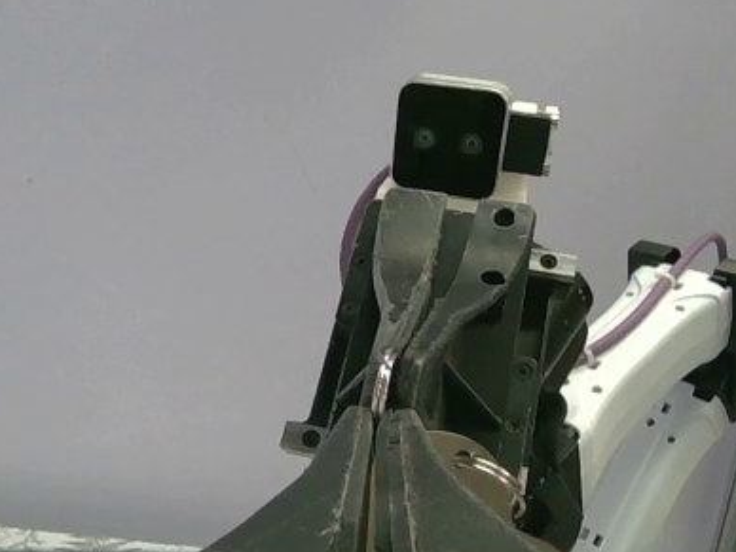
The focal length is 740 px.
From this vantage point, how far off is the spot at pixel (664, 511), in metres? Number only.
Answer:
0.491
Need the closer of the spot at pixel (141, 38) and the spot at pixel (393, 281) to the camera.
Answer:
spot at pixel (393, 281)
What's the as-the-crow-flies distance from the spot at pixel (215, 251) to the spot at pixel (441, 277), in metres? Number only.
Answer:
0.574
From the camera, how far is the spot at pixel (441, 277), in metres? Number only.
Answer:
0.232
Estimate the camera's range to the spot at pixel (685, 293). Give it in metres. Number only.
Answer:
0.459
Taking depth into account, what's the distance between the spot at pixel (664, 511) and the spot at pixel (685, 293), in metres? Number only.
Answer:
0.155
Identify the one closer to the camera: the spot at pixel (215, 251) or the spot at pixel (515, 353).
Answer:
spot at pixel (515, 353)
